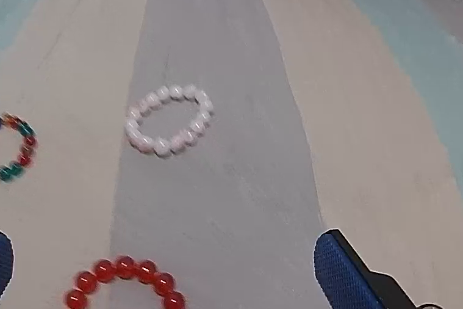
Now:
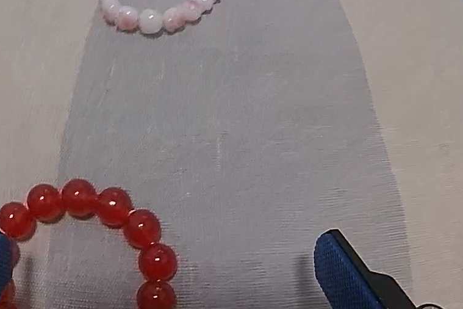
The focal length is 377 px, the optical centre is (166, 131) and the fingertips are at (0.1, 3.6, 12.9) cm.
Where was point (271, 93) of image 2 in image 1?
[245, 194]
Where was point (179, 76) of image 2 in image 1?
[183, 186]
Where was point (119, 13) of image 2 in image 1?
[139, 139]
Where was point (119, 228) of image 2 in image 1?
[149, 283]
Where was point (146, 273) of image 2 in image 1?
out of view
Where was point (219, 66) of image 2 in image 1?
[209, 177]
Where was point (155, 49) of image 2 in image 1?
[167, 166]
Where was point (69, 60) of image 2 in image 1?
[109, 175]
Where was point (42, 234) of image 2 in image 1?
[102, 290]
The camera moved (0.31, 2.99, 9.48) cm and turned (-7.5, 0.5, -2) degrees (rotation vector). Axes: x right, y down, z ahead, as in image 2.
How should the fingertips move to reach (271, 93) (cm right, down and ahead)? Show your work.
Match in image 1: (245, 194)
Lens distortion: small
With the camera's turn undone = (245, 194) rotated by (7.5, -0.5, 2) degrees = (239, 147)
Disparity in y = 147 − 93 = 54 px
Pixels from centre = 147 − 131 = 16 px
Depth = (focal length × move down − pixels from centre × move ahead) / disparity = (377 × 2.99 − 16 × 9.48) / 54 = (1127.23 − 151.68) / 54 = 975.55 / 54 = 18.1 cm
Right of the camera ≈ 5.2 cm
Down from the camera ≈ -1.9 cm
Offset = (right, down, depth) − fingertips = (5.2, -1.9, 18.1) − (0.1, 3.6, 12.9) = (5.1, -5.5, 5.2) cm
Is that point where the fingertips would close? no
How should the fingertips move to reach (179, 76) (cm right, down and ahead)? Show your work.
Match in image 1: (183, 186)
Lens distortion: small
With the camera's turn undone = (183, 186) rotated by (7.5, -0.5, 2) degrees = (178, 137)
Disparity in y = 137 − 76 = 61 px
Pixels from centre = 137 − 131 = 6 px
Depth = (focal length × move down − pixels from centre × move ahead) / disparity = (377 × 2.99 − 6 × 9.48) / 61 = (1127.23 − 56.88) / 61 = 1070.35 / 61 = 17.5 cm
Right of the camera = (x − centre x) × depth / focal length = (179 − 166) × 17.5 / 377 = 0.6 cm
Down from the camera = (y − centre y) × depth / focal length = (76 − 131) × 17.5 / 377 = -2.6 cm
Offset = (right, down, depth) − fingertips = (0.6, -2.6, 17.5) − (0.1, 3.6, 12.9) = (0.5, -6.2, 4.6) cm
Is that point where the fingertips would close? no
